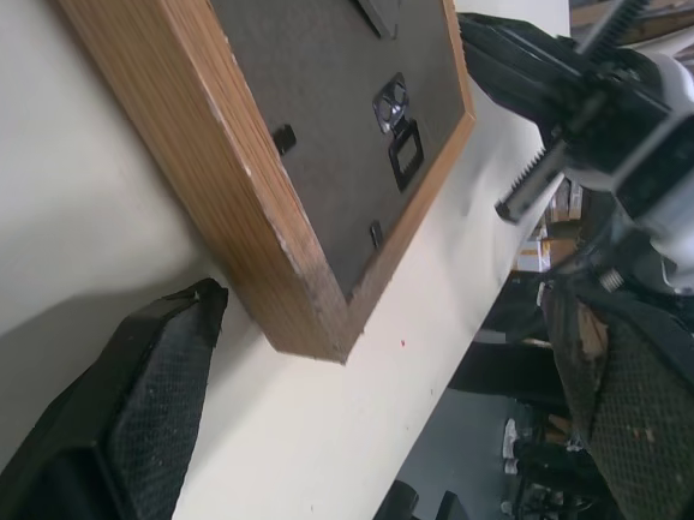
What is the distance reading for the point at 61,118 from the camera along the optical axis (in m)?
0.076

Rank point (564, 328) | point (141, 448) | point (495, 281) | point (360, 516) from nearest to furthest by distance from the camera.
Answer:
point (141, 448) → point (564, 328) → point (360, 516) → point (495, 281)

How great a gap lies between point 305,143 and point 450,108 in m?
0.089

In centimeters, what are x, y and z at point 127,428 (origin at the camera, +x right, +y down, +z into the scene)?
(-2.8, 2.2, 6.0)

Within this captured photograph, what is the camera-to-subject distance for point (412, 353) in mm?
196

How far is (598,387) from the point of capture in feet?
0.261

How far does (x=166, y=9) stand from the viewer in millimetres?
66

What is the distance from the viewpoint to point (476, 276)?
10.50 inches

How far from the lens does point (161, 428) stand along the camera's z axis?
0.069m

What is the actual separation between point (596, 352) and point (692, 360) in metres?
0.016

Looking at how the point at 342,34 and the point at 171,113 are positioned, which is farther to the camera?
the point at 342,34

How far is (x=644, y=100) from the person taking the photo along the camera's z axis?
179mm

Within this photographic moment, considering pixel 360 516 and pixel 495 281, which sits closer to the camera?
pixel 360 516

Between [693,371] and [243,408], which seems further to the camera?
[243,408]

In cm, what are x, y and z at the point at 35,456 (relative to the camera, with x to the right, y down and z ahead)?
(-3.8, 2.4, 5.6)

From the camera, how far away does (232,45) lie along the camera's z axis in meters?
0.078

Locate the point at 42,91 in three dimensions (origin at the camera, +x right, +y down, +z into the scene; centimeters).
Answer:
(-4.8, -2.7, 7.4)

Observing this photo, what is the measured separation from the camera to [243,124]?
7.9 centimetres

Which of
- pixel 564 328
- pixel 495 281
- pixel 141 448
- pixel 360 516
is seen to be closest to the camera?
pixel 141 448

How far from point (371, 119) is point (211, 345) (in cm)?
6.8

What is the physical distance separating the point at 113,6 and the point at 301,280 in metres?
0.055

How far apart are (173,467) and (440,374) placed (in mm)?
170

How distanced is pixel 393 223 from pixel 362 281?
0.98 inches
